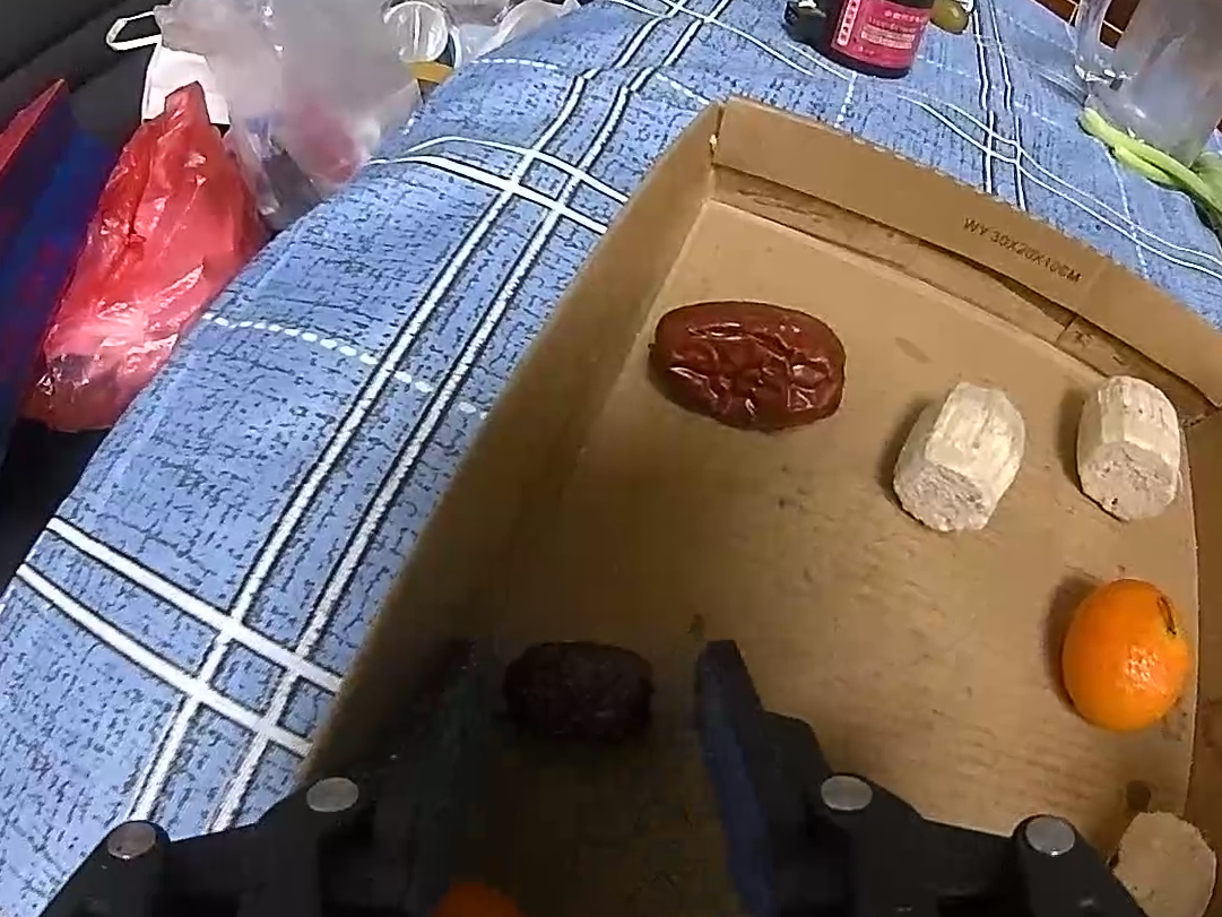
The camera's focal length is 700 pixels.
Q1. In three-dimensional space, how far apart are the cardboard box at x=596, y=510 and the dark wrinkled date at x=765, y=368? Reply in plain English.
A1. Best guess: 48 mm.

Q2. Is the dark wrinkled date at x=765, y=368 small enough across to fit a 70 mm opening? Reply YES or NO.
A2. YES.

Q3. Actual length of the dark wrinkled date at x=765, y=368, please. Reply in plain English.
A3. I'd say 43 mm.

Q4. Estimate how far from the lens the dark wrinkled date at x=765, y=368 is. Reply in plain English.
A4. Maybe 145 mm.

